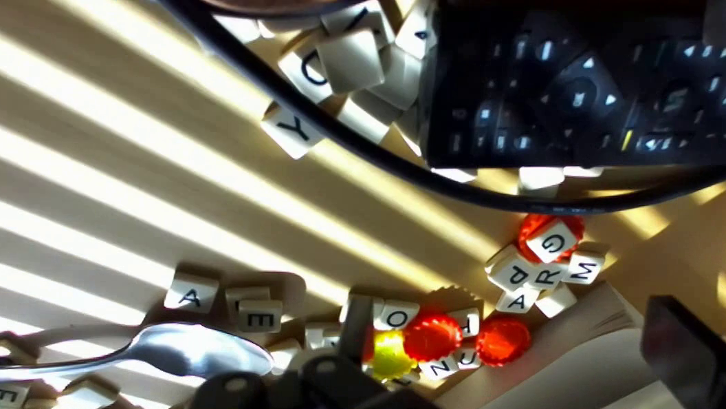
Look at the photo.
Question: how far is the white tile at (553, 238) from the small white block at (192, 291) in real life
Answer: Estimated: 16.3 cm.

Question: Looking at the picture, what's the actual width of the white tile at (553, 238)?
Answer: I'd estimate 1.9 cm.

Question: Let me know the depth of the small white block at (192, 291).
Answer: The small white block at (192, 291) sits about 21.8 cm away.

